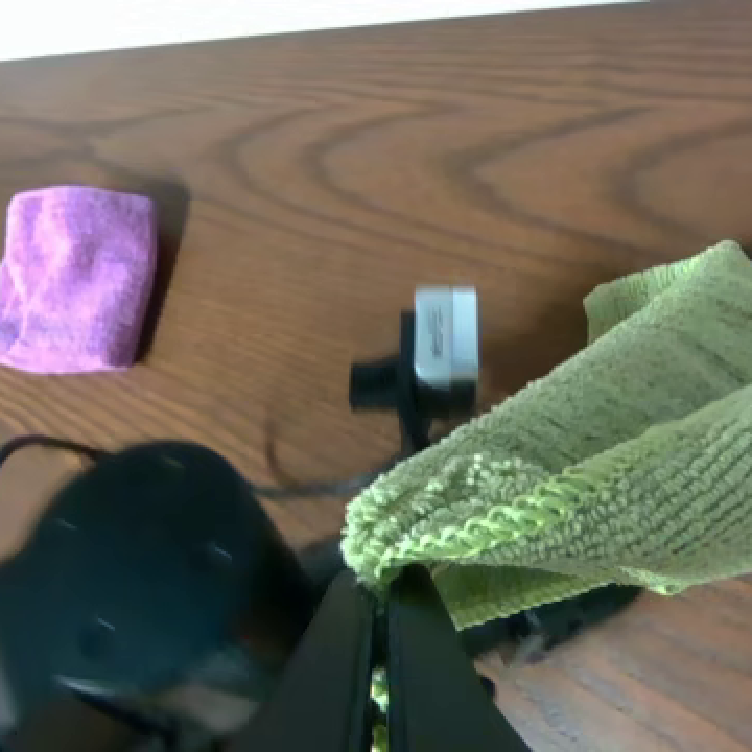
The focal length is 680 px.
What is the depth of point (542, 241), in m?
0.336
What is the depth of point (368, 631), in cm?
7.3
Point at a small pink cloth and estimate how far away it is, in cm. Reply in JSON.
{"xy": [78, 262], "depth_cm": 46.4}
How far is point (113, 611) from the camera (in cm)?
14.0
